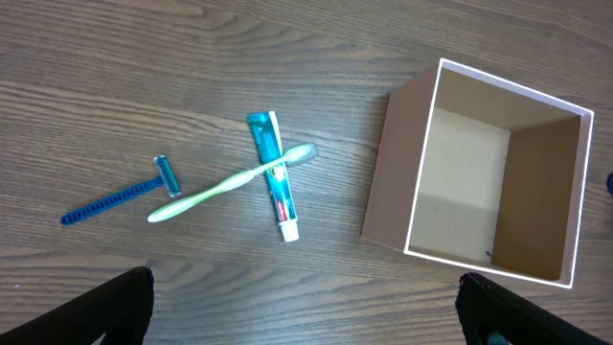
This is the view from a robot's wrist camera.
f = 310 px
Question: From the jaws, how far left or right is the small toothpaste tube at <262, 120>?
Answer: It's 5.0 cm left.

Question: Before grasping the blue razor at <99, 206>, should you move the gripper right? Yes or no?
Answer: no

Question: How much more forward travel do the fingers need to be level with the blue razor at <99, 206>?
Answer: Something like 19.0 cm.

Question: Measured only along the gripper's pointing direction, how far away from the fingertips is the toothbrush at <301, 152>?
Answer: About 24.6 cm.

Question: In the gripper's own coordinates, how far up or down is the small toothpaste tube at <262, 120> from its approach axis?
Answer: It's 2.8 cm down.

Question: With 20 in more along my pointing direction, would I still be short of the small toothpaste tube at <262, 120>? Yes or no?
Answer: no

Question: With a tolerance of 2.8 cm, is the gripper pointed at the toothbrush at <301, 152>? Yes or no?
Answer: no

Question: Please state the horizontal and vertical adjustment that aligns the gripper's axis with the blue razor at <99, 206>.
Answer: The gripper should go 20.7 cm left and 9.3 cm down.

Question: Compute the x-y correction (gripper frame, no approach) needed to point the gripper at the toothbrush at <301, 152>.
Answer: Shift 0.7 cm left and 5.8 cm down.

